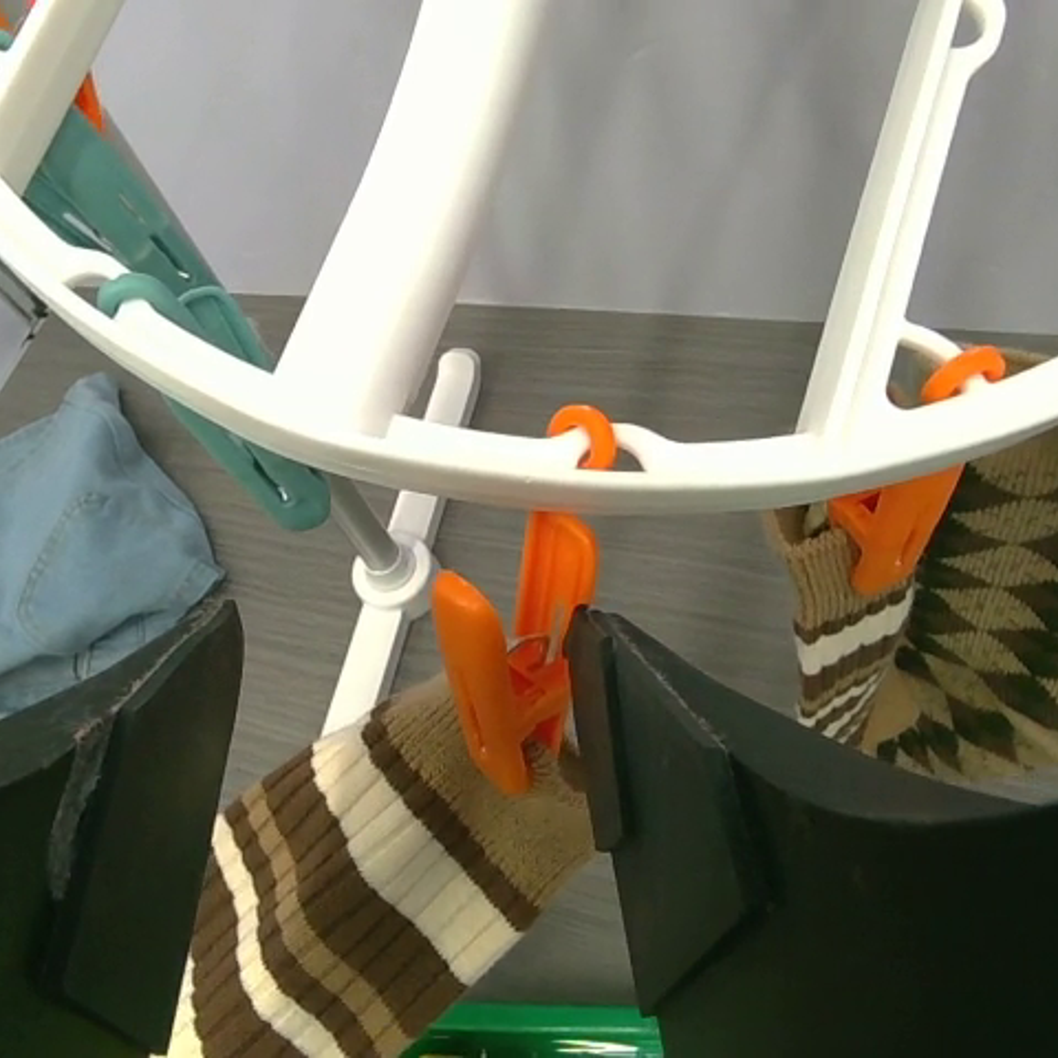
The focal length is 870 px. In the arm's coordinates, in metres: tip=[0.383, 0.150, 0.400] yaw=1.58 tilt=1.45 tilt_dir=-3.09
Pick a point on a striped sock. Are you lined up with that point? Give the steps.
Striped sock: at (378, 876)
Going straight down, the gripper lands at: (634, 934)
Offset right in the picture ≈ -0.021 m
Offset up in the picture ≈ -0.031 m (as if seen from straight overhead; perspective puts the point's pixel above the landing spot)
Picture right, in the arm's axes = (cos(yaw), sin(yaw)) = (cos(1.58), sin(1.58)) = (-0.009, 1.000)
Picture up, in the arm's axes = (-sin(yaw), cos(yaw)) = (-1.000, -0.009)
Move = offset right * picture right + offset up * picture up = -0.021 * (-0.009, 1.000) + (-0.031) * (-1.000, -0.009) = (0.031, -0.021) m
New position = tip + move = (0.383, 0.150) + (0.031, -0.021) = (0.414, 0.129) m
Length of the move = sqrt(0.031^2 + (-0.021)^2) = 0.037 m
Lined up (within 0.02 m)? 0.037 >= 0.02, so no
